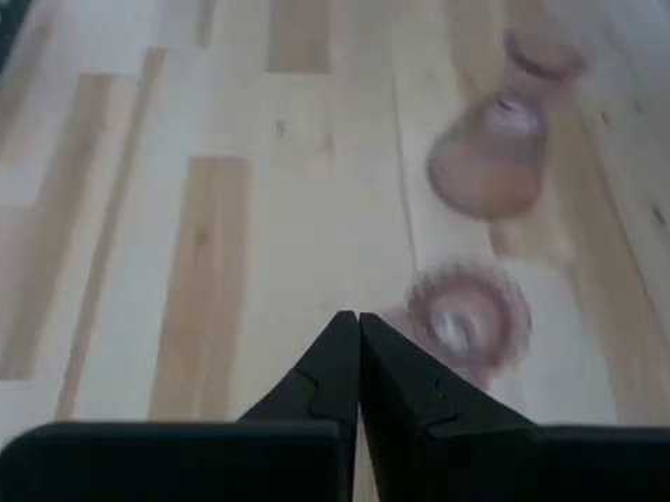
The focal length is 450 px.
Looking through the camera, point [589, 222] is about 0.267 m away.
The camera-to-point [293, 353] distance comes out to 0.221 m.
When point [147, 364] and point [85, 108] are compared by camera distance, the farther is point [85, 108].
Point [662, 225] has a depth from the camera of 0.268 m.
